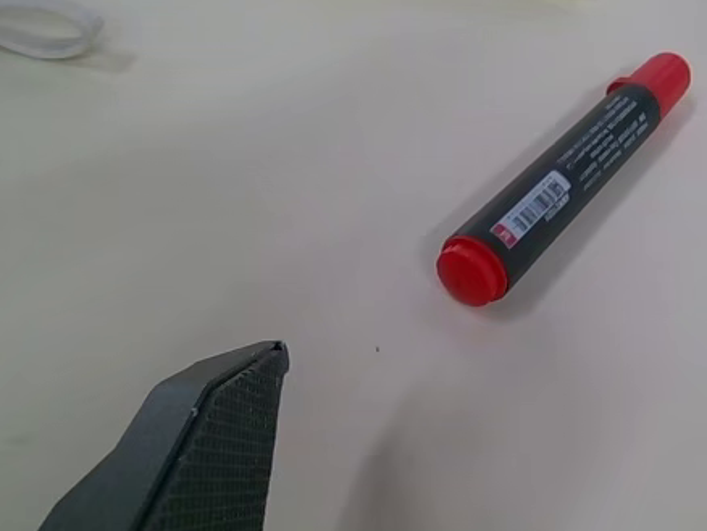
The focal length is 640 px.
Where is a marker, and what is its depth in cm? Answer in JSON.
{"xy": [564, 205], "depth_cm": 16.3}
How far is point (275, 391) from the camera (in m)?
0.096
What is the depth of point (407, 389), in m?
0.139
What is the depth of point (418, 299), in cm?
15.4
